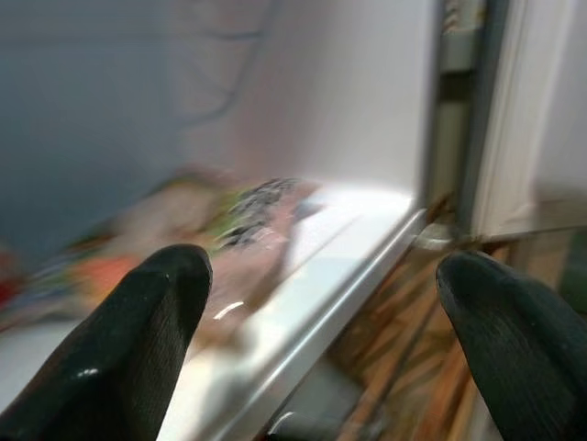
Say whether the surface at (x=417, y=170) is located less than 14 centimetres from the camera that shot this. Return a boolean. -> False
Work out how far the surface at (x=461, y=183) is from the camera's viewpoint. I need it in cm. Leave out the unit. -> 26.8
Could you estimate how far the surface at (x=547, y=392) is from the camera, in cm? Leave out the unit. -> 6.3
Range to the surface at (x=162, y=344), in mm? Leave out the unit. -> 71
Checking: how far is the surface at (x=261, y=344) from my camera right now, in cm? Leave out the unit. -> 17.9
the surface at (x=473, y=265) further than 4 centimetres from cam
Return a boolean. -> True
